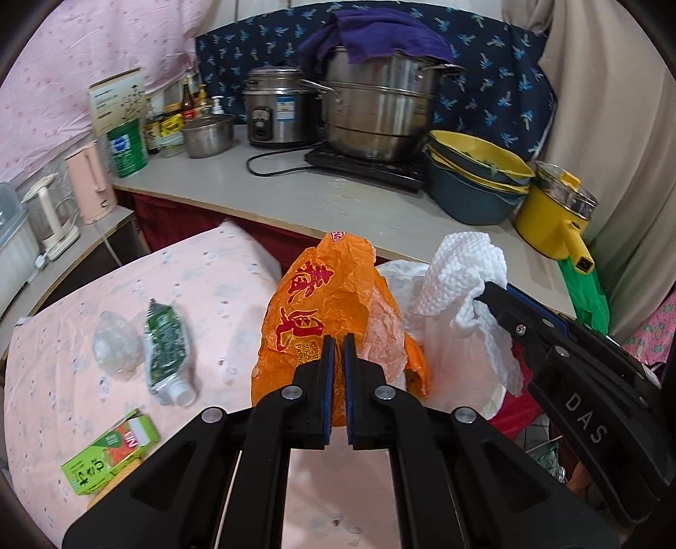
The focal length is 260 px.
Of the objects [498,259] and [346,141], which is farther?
[346,141]

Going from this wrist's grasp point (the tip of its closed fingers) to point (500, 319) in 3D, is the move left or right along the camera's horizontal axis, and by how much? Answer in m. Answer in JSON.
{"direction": "right", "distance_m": 0.080}

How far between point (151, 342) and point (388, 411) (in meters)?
0.33

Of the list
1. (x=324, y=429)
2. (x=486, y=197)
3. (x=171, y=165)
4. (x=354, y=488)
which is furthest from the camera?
(x=171, y=165)

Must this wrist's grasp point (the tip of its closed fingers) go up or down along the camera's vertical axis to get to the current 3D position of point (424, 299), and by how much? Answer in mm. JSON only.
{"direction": "up", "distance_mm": 20}

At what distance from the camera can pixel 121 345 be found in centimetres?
21.5

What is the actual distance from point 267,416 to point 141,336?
13.25 inches

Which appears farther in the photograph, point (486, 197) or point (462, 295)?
point (486, 197)

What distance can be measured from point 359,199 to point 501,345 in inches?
17.01

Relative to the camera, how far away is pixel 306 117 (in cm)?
66.5

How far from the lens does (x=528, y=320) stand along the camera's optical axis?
0.09 m

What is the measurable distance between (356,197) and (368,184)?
0.239ft

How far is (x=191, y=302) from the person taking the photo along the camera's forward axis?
13.03 inches

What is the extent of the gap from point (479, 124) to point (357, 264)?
76.9cm

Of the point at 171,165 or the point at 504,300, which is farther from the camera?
the point at 171,165

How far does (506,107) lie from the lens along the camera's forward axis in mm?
513

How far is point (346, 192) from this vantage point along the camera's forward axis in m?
0.52

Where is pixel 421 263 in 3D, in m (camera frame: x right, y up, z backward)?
(0.123, 0.015, -0.372)

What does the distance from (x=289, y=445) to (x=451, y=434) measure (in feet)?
0.16

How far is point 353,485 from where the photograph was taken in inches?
7.28

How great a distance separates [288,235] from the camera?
1.596 feet

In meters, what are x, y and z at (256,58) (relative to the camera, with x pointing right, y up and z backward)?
(-0.328, 0.860, -0.733)

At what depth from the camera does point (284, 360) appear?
0.425ft

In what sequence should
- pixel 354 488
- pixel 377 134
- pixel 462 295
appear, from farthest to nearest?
pixel 377 134
pixel 354 488
pixel 462 295

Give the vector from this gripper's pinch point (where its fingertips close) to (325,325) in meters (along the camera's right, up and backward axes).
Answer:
(-0.007, 0.008, -0.001)

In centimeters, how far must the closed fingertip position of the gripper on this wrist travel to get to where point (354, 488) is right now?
17.6

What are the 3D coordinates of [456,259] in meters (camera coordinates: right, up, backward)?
(0.068, 0.008, -0.139)
